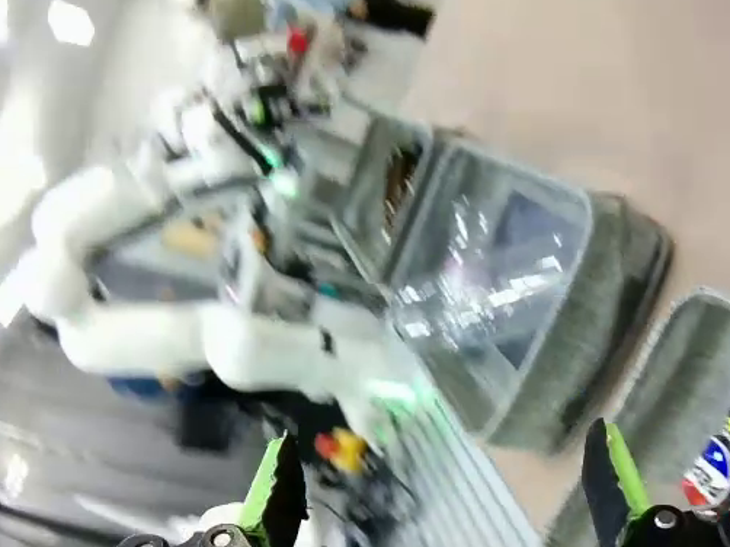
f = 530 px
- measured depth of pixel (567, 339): 14.9 in
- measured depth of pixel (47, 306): 29.4 in
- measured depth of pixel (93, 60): 173.8 in
